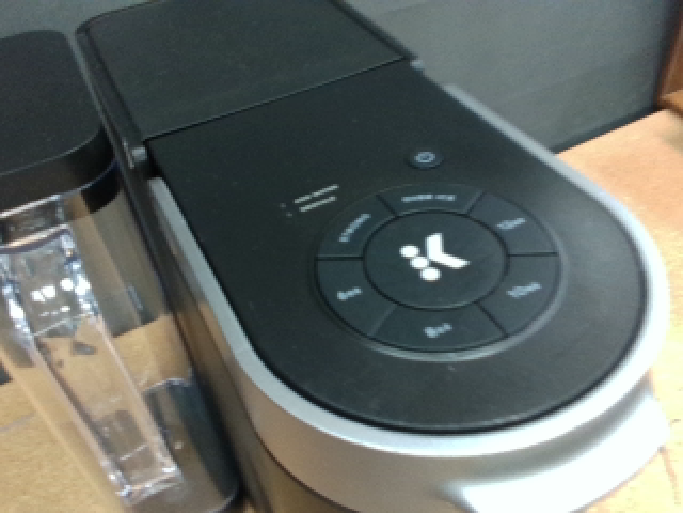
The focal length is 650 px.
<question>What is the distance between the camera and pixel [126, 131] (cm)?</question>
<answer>24.0</answer>
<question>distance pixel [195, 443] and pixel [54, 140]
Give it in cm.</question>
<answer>20.7</answer>
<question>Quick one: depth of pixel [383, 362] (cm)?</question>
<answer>15.5</answer>
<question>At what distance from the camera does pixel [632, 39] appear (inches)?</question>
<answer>28.0</answer>
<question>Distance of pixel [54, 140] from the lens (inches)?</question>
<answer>9.4</answer>
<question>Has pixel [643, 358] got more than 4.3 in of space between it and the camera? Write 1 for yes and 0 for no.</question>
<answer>1</answer>
